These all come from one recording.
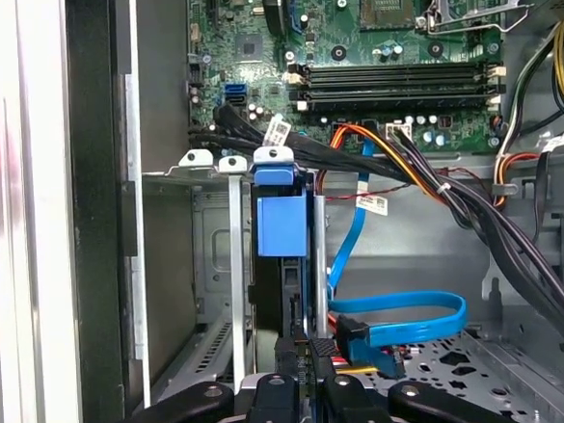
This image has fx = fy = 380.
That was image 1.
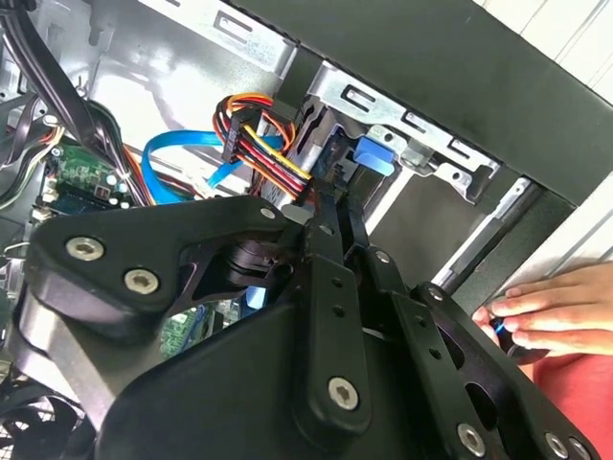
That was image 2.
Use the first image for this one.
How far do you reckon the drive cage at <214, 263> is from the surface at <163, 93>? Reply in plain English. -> I get 14.8cm.
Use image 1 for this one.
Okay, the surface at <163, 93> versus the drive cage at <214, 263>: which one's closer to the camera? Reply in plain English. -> The surface at <163, 93> is closer.
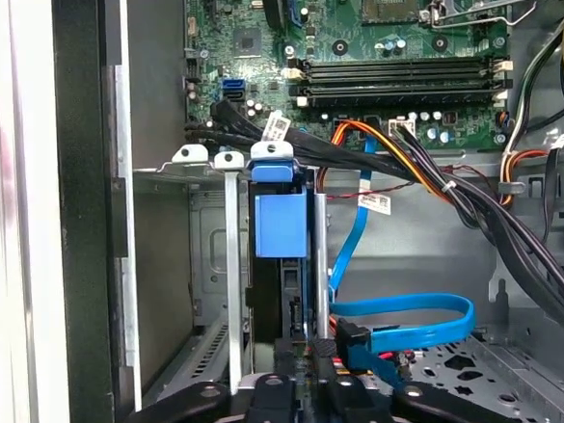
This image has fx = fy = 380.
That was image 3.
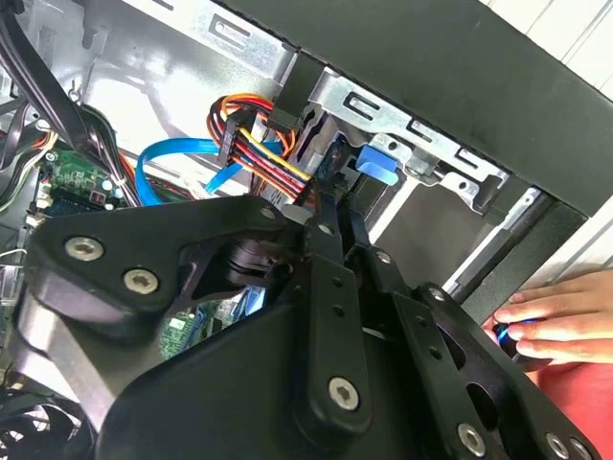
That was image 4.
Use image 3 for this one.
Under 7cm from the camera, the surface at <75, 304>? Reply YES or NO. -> NO
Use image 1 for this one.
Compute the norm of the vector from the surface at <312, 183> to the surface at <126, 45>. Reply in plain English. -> About 9.9cm, straight-line.
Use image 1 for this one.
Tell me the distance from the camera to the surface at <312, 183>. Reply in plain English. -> Close to 17.7cm.
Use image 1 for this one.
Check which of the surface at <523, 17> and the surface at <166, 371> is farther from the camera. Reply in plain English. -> The surface at <523, 17> is more distant.
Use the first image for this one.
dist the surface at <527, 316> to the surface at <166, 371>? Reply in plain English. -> Close to 25.3cm.
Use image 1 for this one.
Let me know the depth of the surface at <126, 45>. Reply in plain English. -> The surface at <126, 45> sits about 15.7cm away.
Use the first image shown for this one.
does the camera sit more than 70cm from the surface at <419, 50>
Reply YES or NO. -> NO
